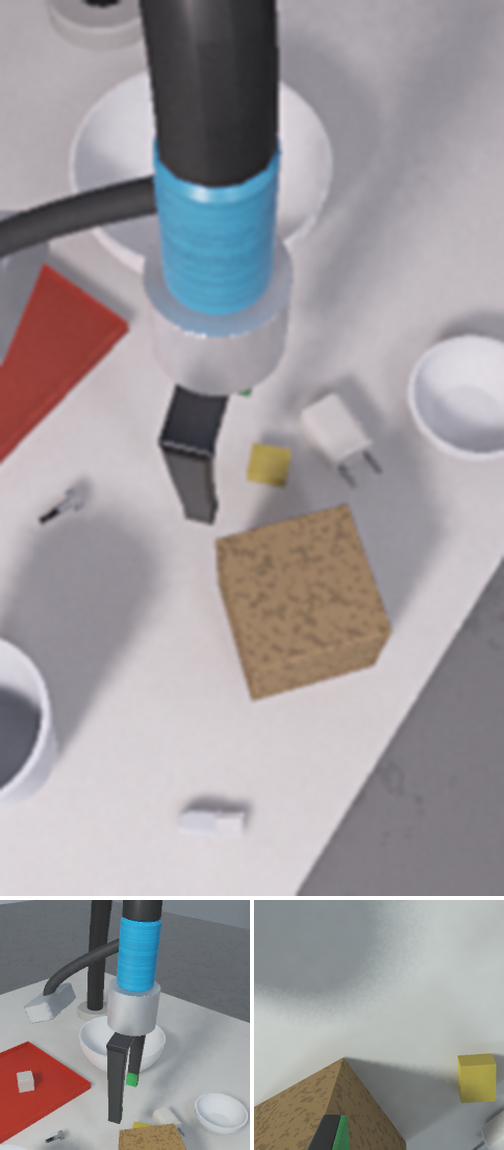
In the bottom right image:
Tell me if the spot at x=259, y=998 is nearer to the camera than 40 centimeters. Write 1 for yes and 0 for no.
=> 1
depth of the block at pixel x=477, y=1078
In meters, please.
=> It's about 0.224 meters away.
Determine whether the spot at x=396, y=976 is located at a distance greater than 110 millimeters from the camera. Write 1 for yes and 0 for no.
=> 1
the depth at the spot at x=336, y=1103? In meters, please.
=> I'd estimate 0.199 meters.
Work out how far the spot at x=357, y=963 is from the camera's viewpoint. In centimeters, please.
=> Roughly 21.7 centimeters from the viewpoint.
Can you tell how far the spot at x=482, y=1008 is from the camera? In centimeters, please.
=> About 22.2 centimeters.
